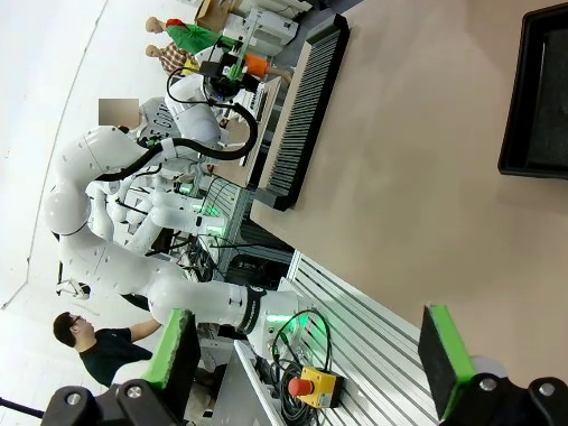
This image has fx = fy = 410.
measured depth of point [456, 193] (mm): 448
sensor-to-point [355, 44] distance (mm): 830
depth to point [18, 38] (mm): 4076
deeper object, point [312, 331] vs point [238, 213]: point [238, 213]
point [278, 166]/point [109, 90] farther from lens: point [109, 90]
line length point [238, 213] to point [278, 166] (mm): 1145
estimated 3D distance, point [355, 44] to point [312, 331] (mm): 689
